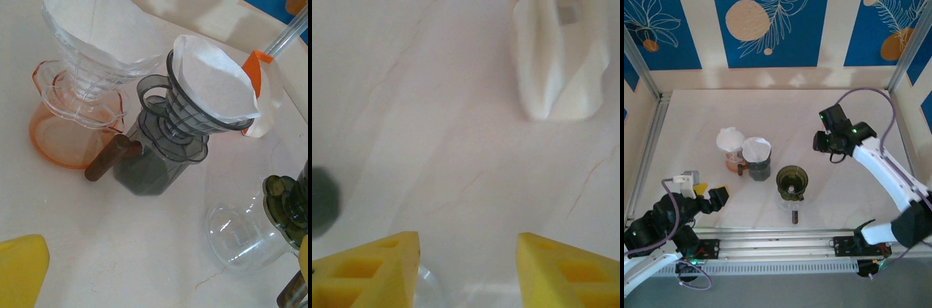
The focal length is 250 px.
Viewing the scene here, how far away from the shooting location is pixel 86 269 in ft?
0.864

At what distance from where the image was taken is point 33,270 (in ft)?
0.291

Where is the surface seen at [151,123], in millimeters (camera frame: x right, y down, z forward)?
(-2, -33, 280)

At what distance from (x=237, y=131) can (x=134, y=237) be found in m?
0.351

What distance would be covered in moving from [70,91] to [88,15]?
0.252 ft

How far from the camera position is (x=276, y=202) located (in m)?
0.282

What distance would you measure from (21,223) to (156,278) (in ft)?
0.513

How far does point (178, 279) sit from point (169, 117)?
19.3cm

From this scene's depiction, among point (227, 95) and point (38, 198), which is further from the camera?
point (38, 198)

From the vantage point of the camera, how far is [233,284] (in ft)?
1.085

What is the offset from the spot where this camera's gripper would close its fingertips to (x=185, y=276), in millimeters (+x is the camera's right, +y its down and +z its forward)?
(31, 116, 213)

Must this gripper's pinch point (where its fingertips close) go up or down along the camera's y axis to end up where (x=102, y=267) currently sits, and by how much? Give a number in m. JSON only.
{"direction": "down", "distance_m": 0.085}

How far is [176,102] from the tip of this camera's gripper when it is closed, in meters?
0.156

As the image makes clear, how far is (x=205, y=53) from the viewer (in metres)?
0.263

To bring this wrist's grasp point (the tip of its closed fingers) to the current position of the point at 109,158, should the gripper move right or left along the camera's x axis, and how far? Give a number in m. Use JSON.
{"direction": "left", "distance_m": 0.054}

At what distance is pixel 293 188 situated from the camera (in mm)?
274

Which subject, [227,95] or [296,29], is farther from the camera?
[296,29]

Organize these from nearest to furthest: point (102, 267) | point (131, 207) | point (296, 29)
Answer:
1. point (102, 267)
2. point (131, 207)
3. point (296, 29)

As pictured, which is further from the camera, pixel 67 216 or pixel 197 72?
pixel 67 216

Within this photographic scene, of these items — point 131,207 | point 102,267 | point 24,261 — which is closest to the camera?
point 24,261

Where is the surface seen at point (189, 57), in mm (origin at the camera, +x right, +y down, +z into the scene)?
(35, -94, 243)

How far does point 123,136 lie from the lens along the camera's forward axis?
0.260 m

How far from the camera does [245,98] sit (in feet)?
0.828

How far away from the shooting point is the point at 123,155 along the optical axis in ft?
0.882

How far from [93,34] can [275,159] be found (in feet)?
1.617

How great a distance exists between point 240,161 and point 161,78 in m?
0.323

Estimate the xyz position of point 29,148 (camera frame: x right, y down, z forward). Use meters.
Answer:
(-0.148, -0.006, 0.307)
